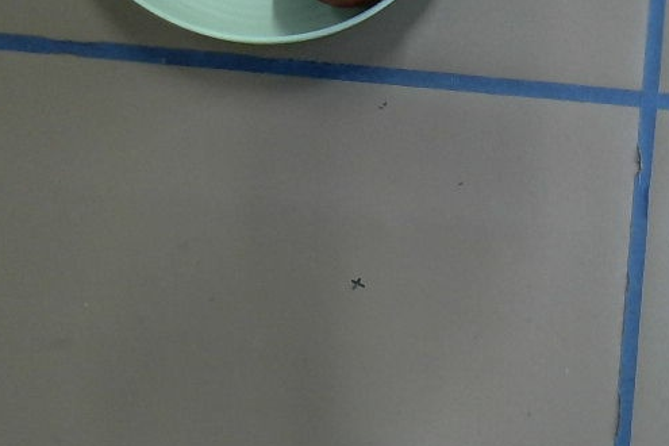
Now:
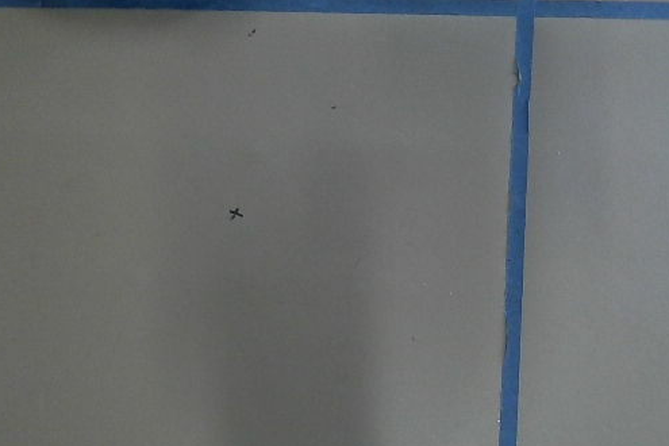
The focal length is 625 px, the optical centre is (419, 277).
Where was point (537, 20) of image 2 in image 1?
[659, 113]
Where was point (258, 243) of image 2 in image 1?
[380, 314]
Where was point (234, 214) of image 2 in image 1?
[356, 284]
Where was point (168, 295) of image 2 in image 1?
[285, 362]
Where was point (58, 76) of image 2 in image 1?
[182, 135]
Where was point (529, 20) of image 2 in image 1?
[652, 112]
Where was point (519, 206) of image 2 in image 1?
[635, 288]
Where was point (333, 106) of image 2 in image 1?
[460, 182]
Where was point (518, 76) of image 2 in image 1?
[639, 164]
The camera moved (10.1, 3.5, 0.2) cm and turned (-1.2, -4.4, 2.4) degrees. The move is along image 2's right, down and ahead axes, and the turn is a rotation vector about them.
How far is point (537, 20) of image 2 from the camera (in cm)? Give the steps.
Same point in image 1: (659, 113)
Lens distortion: small
Corrected for the turn = (659, 113) rotated by (1.2, 4.4, -2.4) degrees = (710, 82)
Parallax in x = 710 - 537 = 173 px
Pixels from centre = 710 - 419 = 291 px
Depth = (focal length * move right - pixels from centre * move ahead) / parallax = (625 * 10.1 - 291 * 0.2) / 173 = (6312.5 - 58.2) / 173 = 6254.3 / 173 = 36.2 cm
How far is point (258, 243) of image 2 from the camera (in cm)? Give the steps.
Same point in image 1: (380, 314)
Lens distortion: small
Corrected for the turn = (380, 314) rotated by (1.2, 4.4, -2.4) degrees = (429, 301)
Parallax in x = 429 - 258 = 171 px
Pixels from centre = 429 - 419 = 10 px
Depth = (focal length * move right - pixels from centre * move ahead) / parallax = (625 * 10.1 - 10 * 0.2) / 171 = (6312.5 - 2) / 171 = 6310.5 / 171 = 36.9 cm
